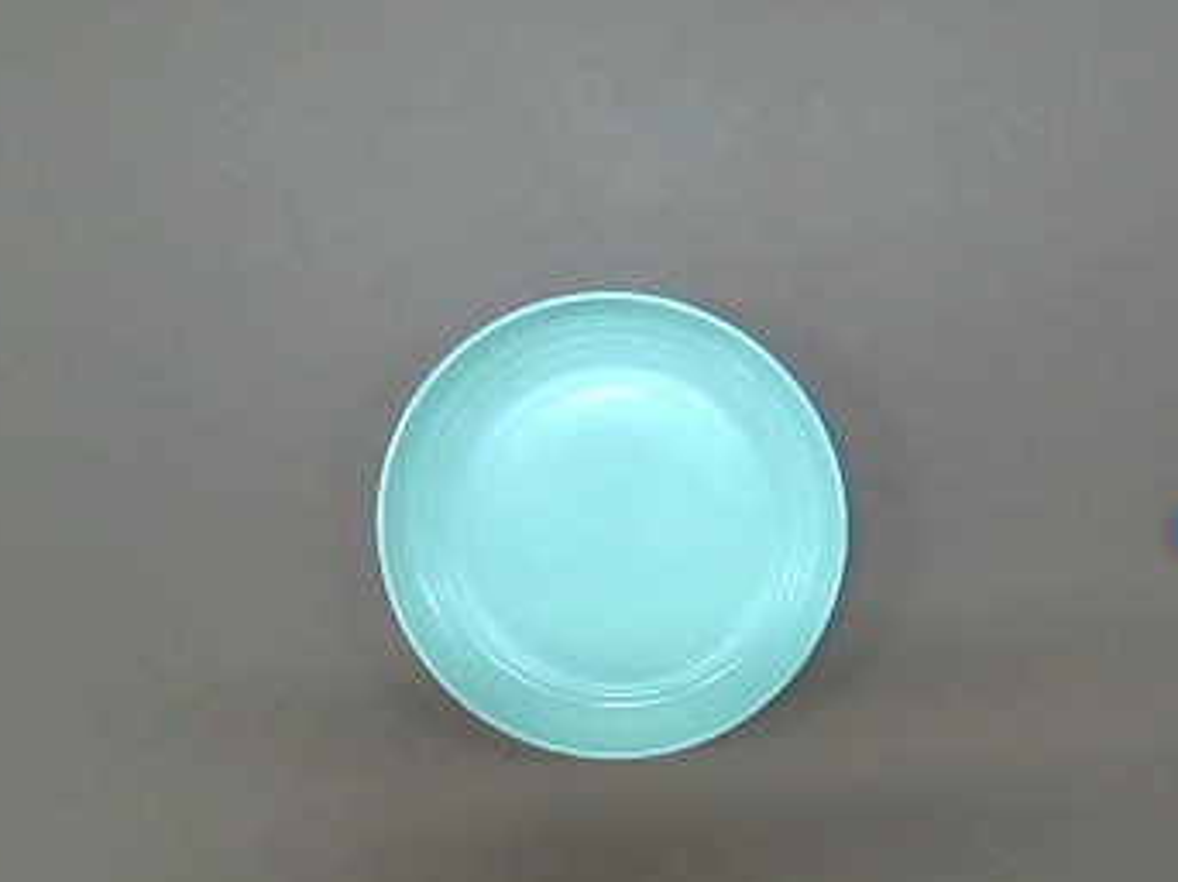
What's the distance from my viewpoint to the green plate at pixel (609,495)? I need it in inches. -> 22.7 inches.
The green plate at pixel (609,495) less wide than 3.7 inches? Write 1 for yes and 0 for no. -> 0
